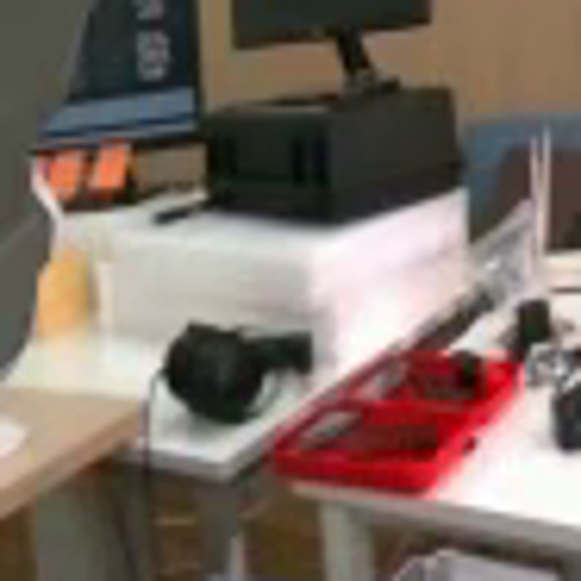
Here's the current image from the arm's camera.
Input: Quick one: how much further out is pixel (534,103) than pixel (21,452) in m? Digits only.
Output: 1.81
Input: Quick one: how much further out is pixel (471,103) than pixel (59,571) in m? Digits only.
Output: 0.70
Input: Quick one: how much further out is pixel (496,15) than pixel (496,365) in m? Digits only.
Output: 1.87
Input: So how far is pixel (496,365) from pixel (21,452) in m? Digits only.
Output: 0.57
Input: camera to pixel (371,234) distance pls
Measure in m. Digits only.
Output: 1.33
